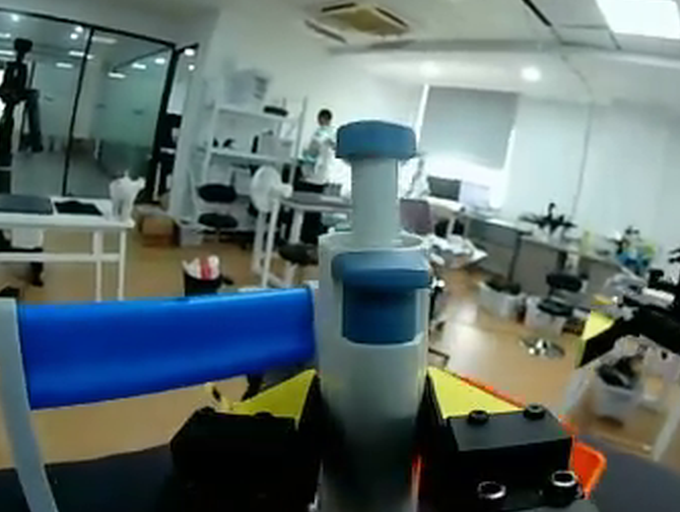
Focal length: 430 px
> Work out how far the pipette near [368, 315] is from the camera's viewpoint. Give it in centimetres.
around 8.2 cm
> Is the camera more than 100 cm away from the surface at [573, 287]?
yes
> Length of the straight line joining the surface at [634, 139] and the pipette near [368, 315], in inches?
around 211.6 in
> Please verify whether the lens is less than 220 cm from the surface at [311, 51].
no
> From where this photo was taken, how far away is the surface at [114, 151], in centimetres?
around 509.4 cm
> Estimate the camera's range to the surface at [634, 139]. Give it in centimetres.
around 402.8 cm
